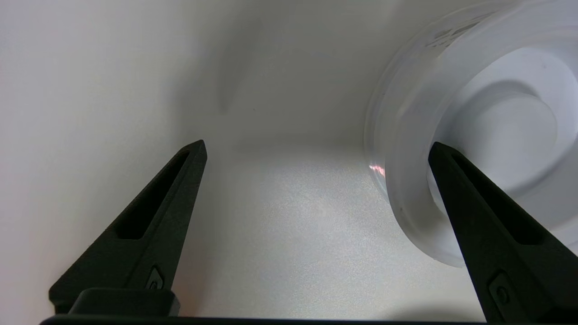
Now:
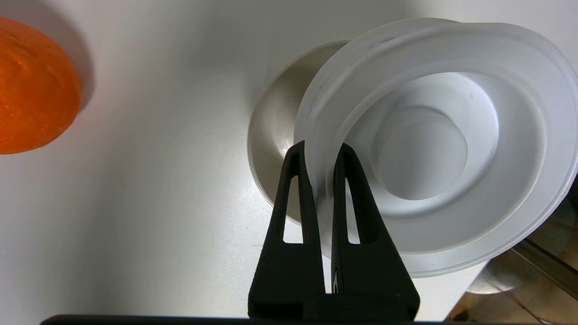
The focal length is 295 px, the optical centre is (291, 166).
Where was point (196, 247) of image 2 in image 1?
out of view
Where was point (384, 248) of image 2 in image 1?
on the gripper
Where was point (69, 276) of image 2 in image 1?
out of view
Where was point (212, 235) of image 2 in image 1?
out of view
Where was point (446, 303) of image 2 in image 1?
out of view
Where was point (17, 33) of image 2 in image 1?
out of view
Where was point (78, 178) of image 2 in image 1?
out of view
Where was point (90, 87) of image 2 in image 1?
out of view
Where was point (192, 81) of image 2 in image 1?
out of view
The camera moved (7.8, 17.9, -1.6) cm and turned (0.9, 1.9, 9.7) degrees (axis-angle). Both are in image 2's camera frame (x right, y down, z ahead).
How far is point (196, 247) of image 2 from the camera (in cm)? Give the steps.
Same point in image 1: out of view, so can't triangulate
Depth by eye: about 24.0 cm
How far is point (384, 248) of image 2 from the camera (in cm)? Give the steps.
Same point in image 1: it moves with the camera, so can't triangulate
Depth by eye: about 8.9 cm
